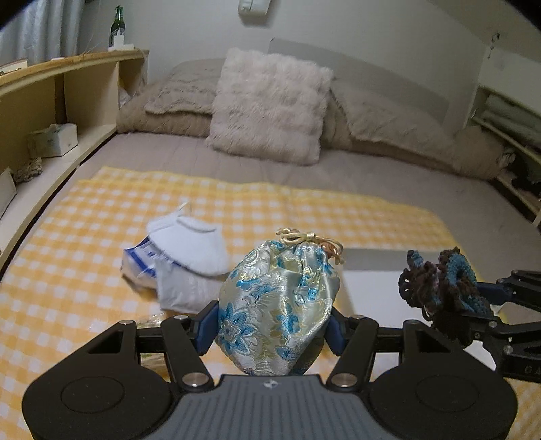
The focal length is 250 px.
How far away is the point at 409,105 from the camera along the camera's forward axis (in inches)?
41.51

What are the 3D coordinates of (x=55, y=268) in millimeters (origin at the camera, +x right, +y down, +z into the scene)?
(-337, 34, 287)

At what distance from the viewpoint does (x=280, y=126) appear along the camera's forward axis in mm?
677

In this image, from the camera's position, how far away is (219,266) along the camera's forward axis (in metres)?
0.35

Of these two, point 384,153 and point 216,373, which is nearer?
point 216,373

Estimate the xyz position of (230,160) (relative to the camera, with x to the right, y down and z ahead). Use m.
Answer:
(-0.116, -0.250, 0.697)

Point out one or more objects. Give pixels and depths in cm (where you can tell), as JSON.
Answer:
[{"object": "silver-blue brocade drawstring pouch", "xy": [277, 305], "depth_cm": 12.1}, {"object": "blue-striped pack", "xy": [145, 258], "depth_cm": 30.7}, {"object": "fluffy pillow", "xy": [271, 104], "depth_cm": 65.7}, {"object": "wooden shelf", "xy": [51, 102]}, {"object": "yellow checked cloth", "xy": [101, 237], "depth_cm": 36.7}]

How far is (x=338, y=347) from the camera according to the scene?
3.94 inches

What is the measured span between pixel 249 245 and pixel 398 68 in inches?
51.46

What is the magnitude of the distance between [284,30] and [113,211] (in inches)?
42.06

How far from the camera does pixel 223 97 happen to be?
0.67 metres

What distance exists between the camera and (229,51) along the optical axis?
0.65 meters

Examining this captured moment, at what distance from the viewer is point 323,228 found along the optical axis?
20.24 inches

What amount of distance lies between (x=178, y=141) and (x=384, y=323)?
77.2cm

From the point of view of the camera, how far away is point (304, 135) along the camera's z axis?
700 millimetres

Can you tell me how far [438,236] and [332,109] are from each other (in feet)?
2.07

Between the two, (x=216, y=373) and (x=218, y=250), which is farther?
(x=218, y=250)

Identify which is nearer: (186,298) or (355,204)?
(186,298)
